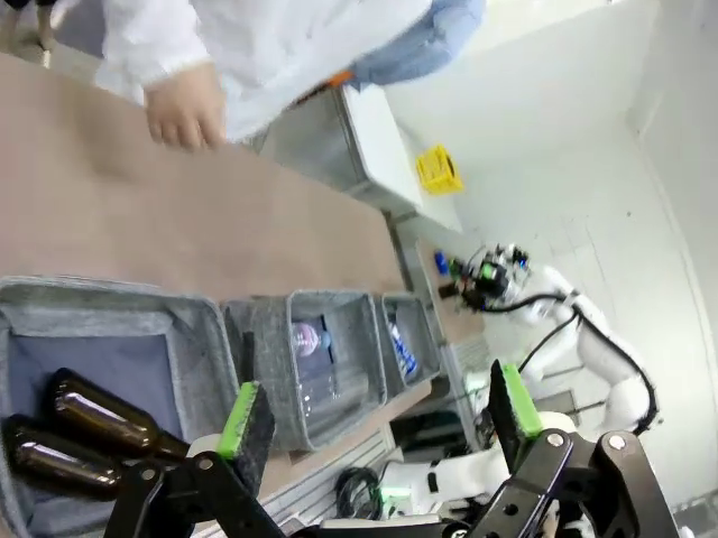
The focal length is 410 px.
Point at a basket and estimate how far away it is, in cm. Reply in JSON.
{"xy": [440, 178], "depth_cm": 226.5}
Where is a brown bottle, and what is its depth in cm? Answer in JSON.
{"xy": [110, 423], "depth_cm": 31.1}
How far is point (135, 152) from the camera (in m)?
0.490
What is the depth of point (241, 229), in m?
0.660
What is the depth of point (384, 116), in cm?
176.2
